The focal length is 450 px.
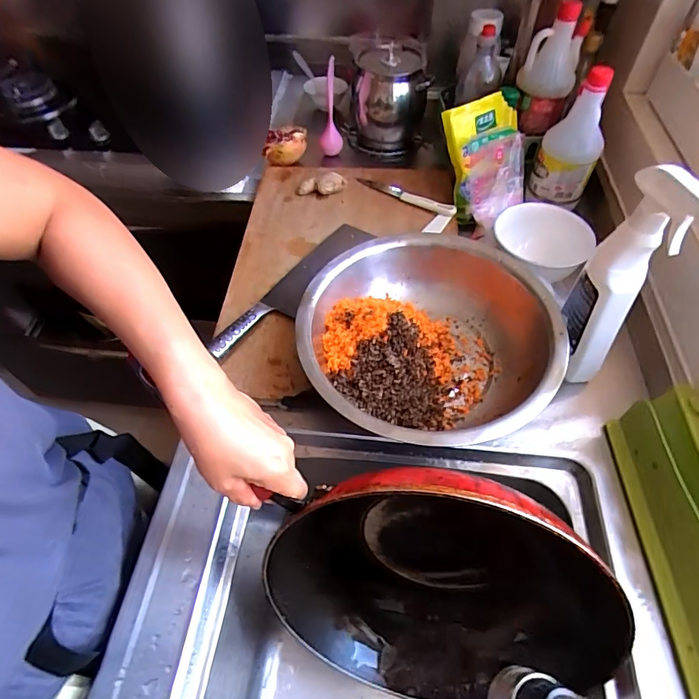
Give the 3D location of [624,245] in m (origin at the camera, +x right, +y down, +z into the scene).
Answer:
(0.281, -0.106, 0.461)

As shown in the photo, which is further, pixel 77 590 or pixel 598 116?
pixel 598 116

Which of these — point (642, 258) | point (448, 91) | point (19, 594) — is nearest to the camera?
point (19, 594)

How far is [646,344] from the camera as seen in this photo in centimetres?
72.9

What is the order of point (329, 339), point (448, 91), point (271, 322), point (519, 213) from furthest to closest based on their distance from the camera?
point (448, 91)
point (519, 213)
point (271, 322)
point (329, 339)

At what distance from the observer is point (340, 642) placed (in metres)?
0.513

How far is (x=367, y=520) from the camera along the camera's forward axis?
484 millimetres

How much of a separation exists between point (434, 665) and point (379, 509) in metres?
0.196

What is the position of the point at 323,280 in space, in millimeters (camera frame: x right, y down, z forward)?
(-33, -86, 561)

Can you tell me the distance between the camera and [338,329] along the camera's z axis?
0.564 metres

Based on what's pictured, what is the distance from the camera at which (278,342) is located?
0.603 m

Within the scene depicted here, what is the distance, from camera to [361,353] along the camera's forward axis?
1.763ft

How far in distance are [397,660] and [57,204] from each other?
0.558 metres

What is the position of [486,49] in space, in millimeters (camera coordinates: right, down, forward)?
(218, -476, 716)

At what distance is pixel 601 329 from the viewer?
1.699 ft

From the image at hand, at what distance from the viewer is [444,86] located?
89.8 centimetres

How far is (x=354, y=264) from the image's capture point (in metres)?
0.593

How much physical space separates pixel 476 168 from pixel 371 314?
33.9cm

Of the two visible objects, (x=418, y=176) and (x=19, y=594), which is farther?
(x=418, y=176)

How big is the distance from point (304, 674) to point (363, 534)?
9.85 inches

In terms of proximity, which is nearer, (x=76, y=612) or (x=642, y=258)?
(x=76, y=612)

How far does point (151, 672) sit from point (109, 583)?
0.089 metres

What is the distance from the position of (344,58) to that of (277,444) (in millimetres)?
954
